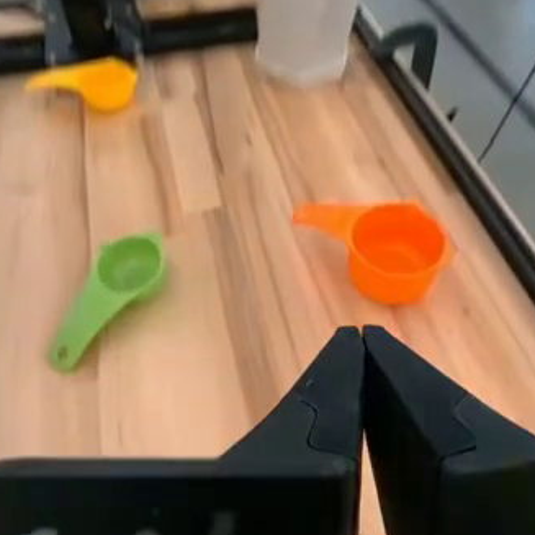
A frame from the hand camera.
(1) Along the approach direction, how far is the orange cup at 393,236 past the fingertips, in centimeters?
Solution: 38.4 cm
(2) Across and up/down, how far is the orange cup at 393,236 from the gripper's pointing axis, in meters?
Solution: right by 0.063 m; down by 0.105 m
